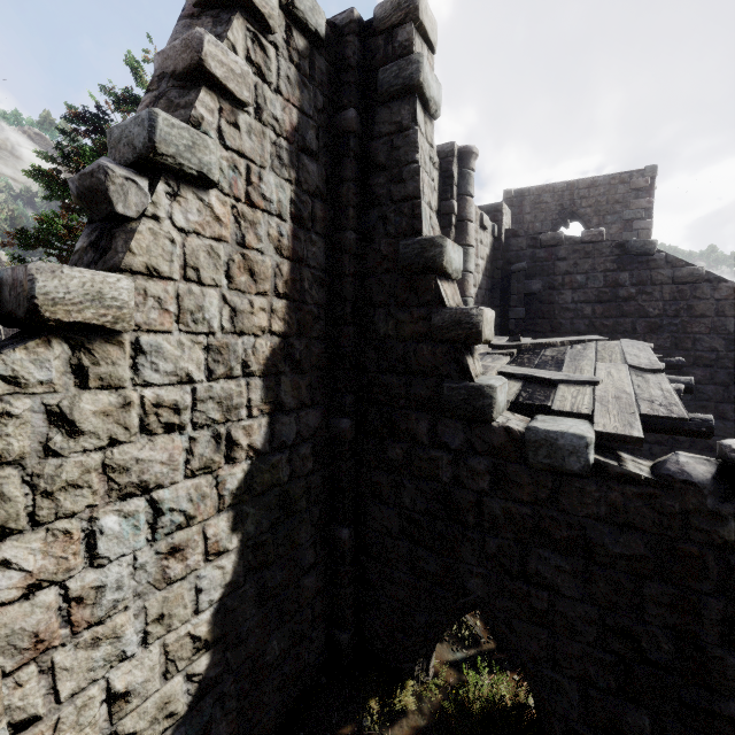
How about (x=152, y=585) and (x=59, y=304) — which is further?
(x=152, y=585)

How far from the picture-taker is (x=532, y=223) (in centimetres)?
1739

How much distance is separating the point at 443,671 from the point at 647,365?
5936 millimetres

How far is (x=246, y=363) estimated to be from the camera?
409 centimetres

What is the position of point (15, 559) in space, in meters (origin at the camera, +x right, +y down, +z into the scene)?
(-2.39, 1.31, 2.50)

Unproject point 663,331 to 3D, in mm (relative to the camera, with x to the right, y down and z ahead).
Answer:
(8726, -1067, 10844)

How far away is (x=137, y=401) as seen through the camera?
10.2 ft

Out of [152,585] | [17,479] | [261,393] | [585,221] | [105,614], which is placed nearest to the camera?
[17,479]

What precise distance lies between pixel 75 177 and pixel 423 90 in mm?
4245

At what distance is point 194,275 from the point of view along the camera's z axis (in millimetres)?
3512

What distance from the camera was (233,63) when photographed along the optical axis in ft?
12.0

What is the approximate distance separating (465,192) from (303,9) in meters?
5.48

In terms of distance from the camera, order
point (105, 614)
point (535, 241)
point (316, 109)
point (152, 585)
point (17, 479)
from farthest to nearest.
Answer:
point (535, 241), point (316, 109), point (152, 585), point (105, 614), point (17, 479)

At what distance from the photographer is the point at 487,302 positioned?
12.8 m

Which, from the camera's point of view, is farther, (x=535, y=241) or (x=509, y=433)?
(x=535, y=241)

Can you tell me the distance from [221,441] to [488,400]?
10.1ft

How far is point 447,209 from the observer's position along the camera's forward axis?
8.76 metres

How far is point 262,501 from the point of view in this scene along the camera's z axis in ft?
14.4

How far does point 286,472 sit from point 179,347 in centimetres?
214

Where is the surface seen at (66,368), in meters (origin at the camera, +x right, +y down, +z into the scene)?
(-2.20, 0.00, 2.69)

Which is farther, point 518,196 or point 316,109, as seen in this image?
point 518,196

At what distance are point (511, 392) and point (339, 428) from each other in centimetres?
269

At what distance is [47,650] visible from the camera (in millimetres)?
2676
